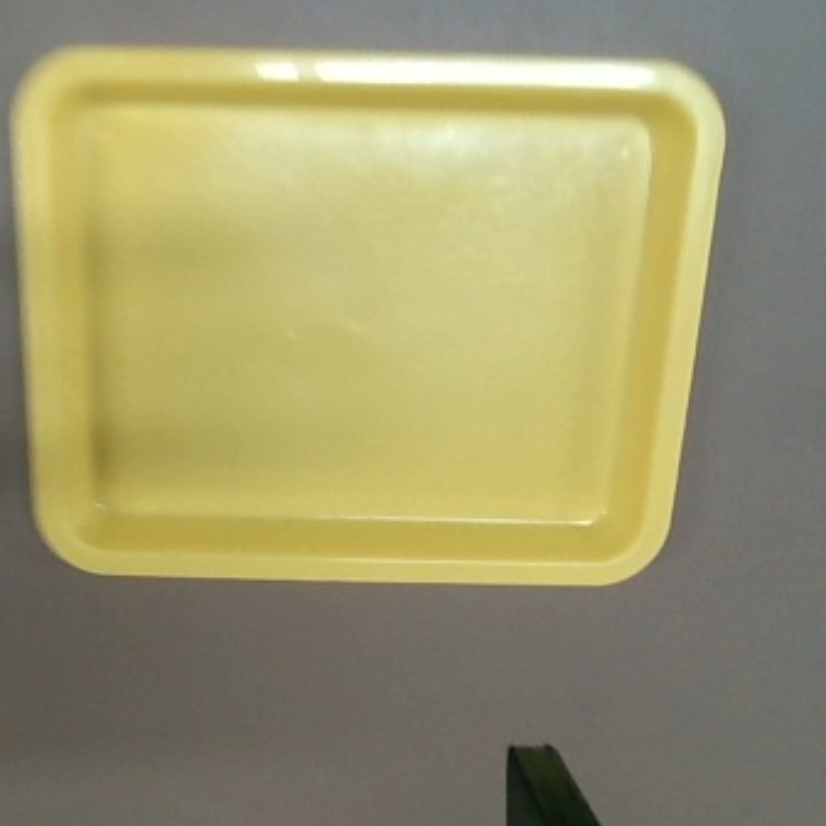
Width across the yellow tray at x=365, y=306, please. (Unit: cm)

33.1

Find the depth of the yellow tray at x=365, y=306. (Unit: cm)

49.0

